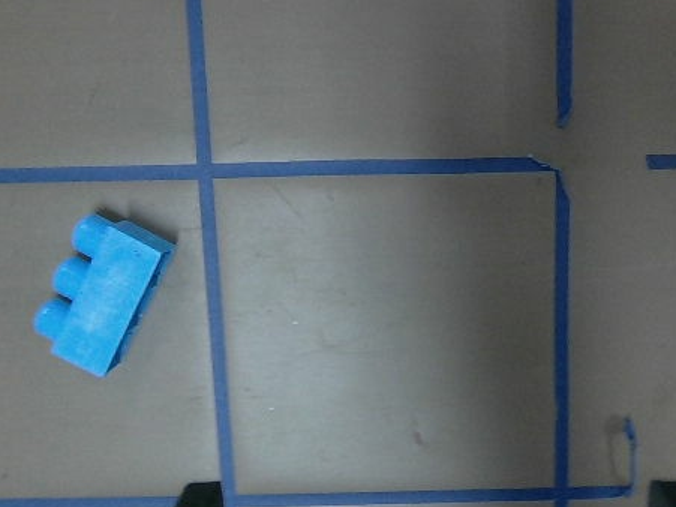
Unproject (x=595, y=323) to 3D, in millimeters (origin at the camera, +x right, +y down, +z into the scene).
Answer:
(184, 50, 488)

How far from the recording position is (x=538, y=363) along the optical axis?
49.8cm

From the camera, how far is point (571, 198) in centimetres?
46.8

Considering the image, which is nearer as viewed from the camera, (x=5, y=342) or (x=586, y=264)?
(x=586, y=264)

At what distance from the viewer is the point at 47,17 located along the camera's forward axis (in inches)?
18.24

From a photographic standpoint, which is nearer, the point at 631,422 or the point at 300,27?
the point at 300,27

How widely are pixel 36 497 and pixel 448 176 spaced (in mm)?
389

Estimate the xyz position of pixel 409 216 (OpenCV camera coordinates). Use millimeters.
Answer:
(49, -25, 479)

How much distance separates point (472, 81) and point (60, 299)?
32.1cm

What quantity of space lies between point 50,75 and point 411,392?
1.072ft

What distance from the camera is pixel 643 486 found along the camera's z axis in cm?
51.5

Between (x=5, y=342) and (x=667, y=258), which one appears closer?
(x=667, y=258)

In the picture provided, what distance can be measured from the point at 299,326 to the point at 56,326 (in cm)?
16.0

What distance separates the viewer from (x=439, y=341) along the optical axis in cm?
49.9

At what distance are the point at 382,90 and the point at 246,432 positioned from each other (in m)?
0.266

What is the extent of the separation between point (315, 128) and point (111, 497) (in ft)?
1.035

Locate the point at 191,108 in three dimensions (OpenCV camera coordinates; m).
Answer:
(-0.097, -0.096, 0.472)

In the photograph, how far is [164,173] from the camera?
0.483m

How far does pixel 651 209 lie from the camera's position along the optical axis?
0.466 m

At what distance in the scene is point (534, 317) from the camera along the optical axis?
490 mm

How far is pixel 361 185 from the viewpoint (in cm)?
47.6
